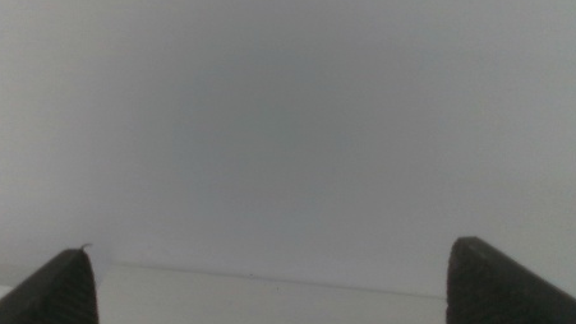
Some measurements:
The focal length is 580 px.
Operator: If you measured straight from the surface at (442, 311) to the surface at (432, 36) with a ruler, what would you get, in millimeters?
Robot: 314 mm
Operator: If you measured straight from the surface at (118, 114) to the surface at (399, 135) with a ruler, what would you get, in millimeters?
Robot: 303 mm
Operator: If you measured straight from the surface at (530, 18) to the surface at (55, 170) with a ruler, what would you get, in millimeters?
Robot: 526 mm
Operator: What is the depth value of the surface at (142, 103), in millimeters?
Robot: 612 mm
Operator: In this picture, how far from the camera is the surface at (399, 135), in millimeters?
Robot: 621 mm
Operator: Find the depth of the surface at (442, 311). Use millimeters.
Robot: 676 mm
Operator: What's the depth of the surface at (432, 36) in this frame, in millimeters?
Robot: 573 mm
